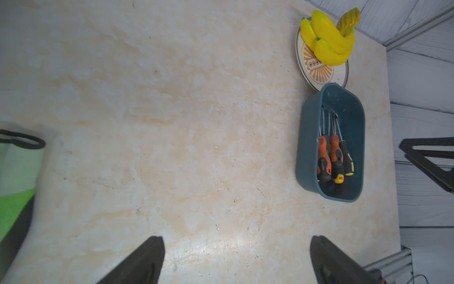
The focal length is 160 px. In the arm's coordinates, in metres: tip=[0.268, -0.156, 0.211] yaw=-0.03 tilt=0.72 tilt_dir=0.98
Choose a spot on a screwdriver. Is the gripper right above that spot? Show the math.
Screwdriver: pixel (338, 172)
Where the gripper would land: (182, 193)
Offset right in the picture ≈ 0.340 m
Offset up in the picture ≈ 0.034 m
Picture right, in the arm's axes = (cos(yaw), sin(yaw)) = (cos(-0.03), sin(-0.03)) = (1.000, -0.030)
Picture up, in the arm's axes = (-sin(yaw), cos(yaw)) = (0.030, 1.000)
Move = offset right × picture right + offset up × picture up = 0.340 × (1.000, -0.030) + 0.034 × (0.030, 1.000) = (0.341, 0.024) m
New position = tip + move = (0.268, -0.156) + (0.341, 0.024) = (0.609, -0.132) m
Distance to move = √(0.341² + 0.024²) = 0.342 m
Lined up (within 0.02 m)? 0.342 ≥ 0.02, so no
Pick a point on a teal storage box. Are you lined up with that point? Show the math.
Teal storage box: pixel (336, 99)
Where the gripper would land: (182, 193)
Offset right in the picture ≈ 0.366 m
Offset up in the picture ≈ 0.207 m
Picture right, in the arm's axes = (cos(yaw), sin(yaw)) = (cos(-0.03), sin(-0.03)) = (1.000, -0.030)
Picture up, in the arm's axes = (-sin(yaw), cos(yaw)) = (0.030, 1.000)
Move = offset right × picture right + offset up × picture up = 0.366 × (1.000, -0.030) + 0.207 × (0.030, 1.000) = (0.372, 0.196) m
New position = tip + move = (0.268, -0.156) + (0.372, 0.196) = (0.640, 0.040) m
Distance to move = √(0.372² + 0.196²) = 0.420 m
Lined up (within 0.02 m)? 0.420 ≥ 0.02, so no
